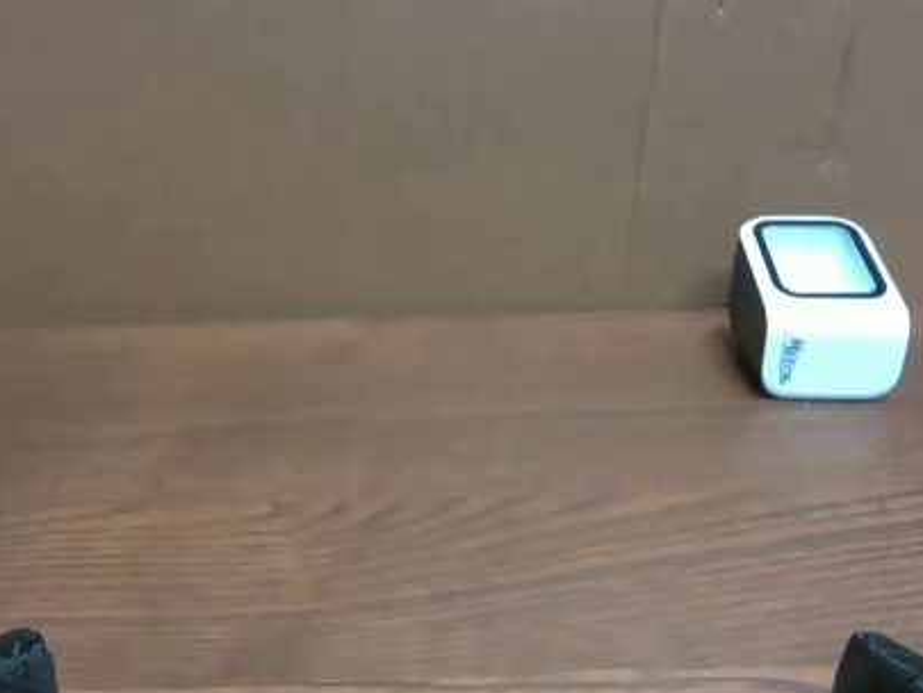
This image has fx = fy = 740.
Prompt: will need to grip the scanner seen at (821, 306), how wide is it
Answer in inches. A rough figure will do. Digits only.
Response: 4

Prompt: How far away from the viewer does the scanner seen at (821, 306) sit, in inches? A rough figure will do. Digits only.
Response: 18

